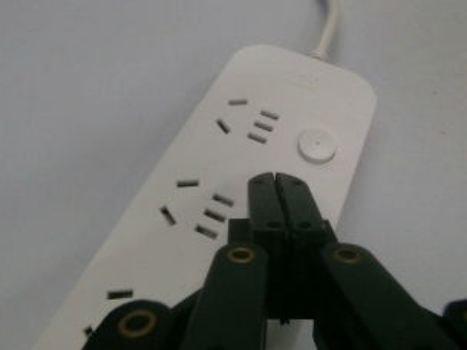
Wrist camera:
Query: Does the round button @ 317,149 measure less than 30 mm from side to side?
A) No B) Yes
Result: B) Yes
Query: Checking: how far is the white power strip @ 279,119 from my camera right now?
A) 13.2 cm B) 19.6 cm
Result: A) 13.2 cm
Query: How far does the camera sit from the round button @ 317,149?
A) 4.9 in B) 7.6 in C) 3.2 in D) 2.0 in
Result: A) 4.9 in
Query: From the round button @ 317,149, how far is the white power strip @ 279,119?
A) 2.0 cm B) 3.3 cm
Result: A) 2.0 cm
